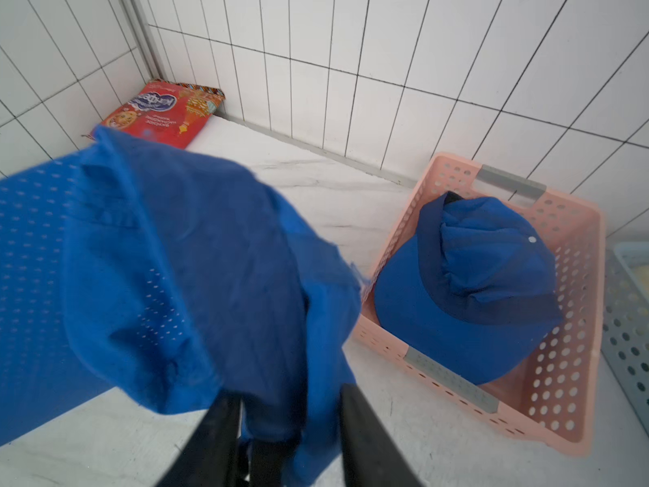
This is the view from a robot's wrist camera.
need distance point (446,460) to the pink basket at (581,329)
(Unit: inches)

Approx. 7.5 in.

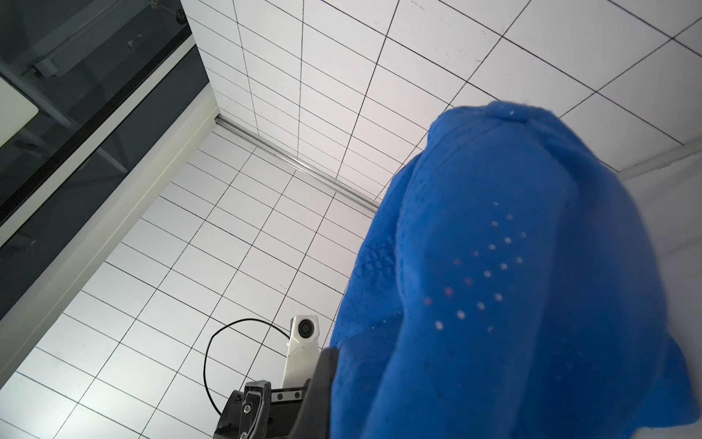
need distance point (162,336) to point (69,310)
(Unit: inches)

Approx. 9.4 in.

